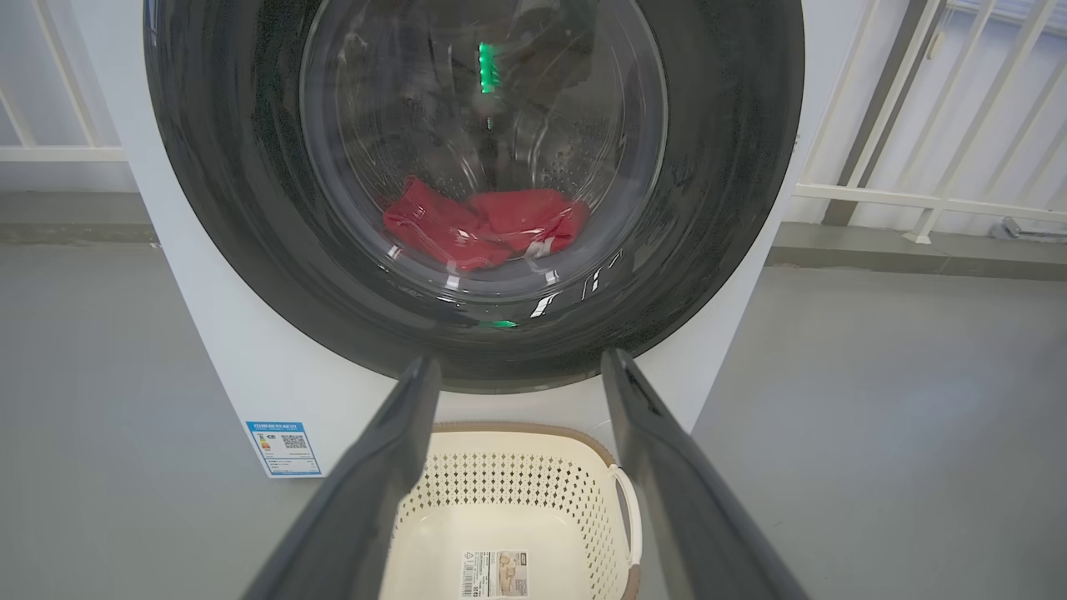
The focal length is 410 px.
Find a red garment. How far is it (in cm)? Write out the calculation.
Position in the image: (528, 222)
Endpoints: (384, 218), (575, 236)
Apparent size = sqrt((575 - 384)**2 + (236 - 218)**2) = 192 px
Physical size ~ 20.4 cm
Depth = focal length * physical size / apparent size = 410 * 20.4 / 192 = 43.6 cm
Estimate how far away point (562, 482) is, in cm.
51.6
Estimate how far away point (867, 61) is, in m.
1.06
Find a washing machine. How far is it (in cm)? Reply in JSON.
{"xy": [464, 182], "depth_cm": 44.3}
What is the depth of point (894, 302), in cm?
107.9
